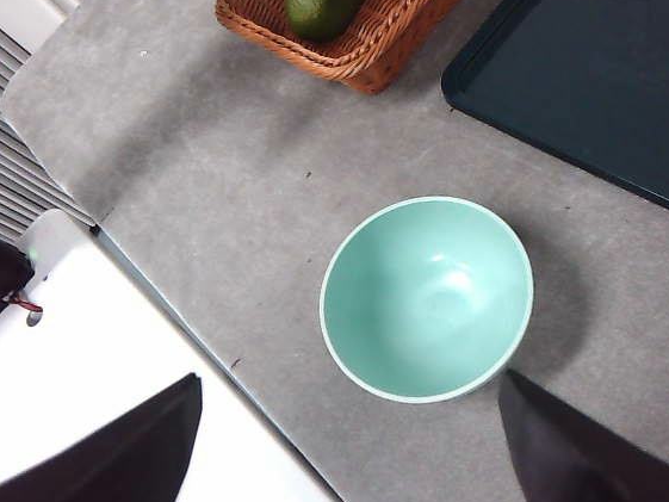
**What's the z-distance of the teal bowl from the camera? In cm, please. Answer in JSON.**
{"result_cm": 34.5}

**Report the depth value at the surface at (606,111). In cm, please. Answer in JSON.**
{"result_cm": 34.9}

